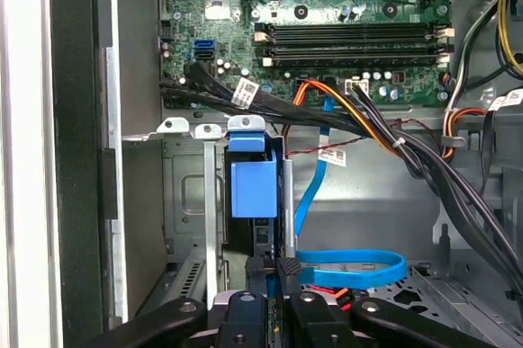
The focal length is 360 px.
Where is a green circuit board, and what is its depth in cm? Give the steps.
Pixel: (202, 6)
Endpoints: (161, 11), (449, 11)
Size in the image = 449 - 161 = 288 px
Physical size ≈ 24.5 cm
Distance = focal length * physical size / size in the image = 360 * 24.5 / 288 = 30.6 cm
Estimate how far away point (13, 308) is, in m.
0.339
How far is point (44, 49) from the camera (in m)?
0.331
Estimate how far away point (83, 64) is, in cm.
15.1
